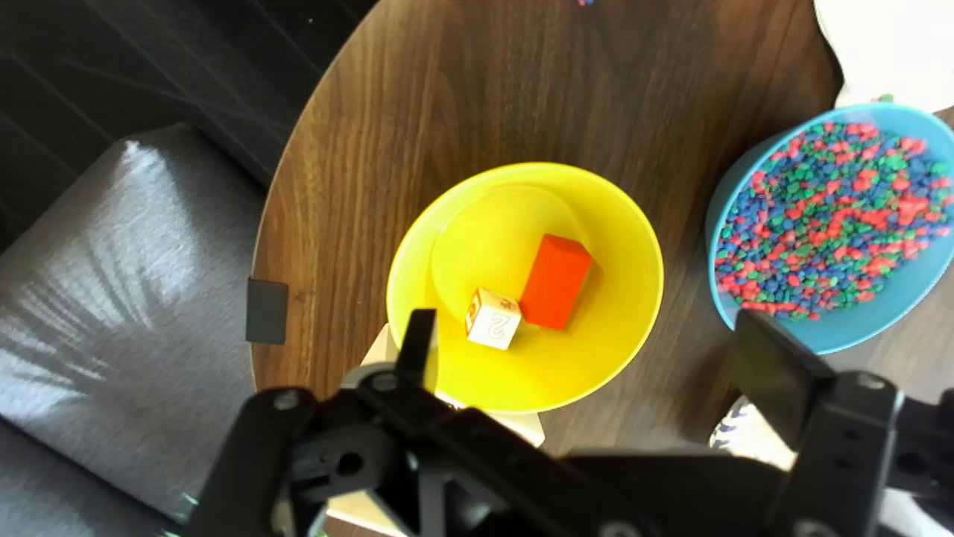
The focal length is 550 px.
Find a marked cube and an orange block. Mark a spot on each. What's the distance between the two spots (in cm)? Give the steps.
Marked cube: at (494, 321), depth: about 38.4 cm
Orange block: at (554, 283), depth: about 37.8 cm
Gap in the image plane: about 4.9 cm
Depth gap = 38.4 - 37.8 = 0.6 cm
Total distance = sqrt(gap in the image plane^2 + depth gap^2) = sqrt(4.9^2 + 0.6^2) = 4.9 cm
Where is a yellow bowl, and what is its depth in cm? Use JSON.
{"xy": [499, 231], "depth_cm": 39.1}
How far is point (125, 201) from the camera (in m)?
1.02
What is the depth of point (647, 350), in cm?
45.5
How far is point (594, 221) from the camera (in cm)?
38.0
